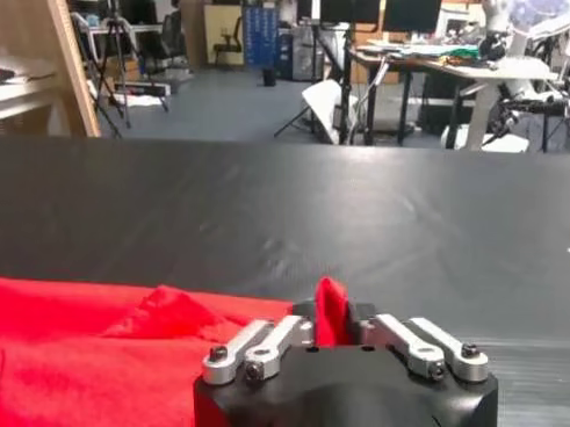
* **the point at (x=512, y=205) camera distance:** 35.8 centimeters
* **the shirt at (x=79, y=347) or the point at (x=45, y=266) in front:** The shirt at (x=79, y=347)
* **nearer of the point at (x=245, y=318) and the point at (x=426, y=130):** The point at (x=245, y=318)
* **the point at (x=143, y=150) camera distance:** 50.2 centimeters
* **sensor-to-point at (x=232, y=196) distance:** 38.3 centimeters
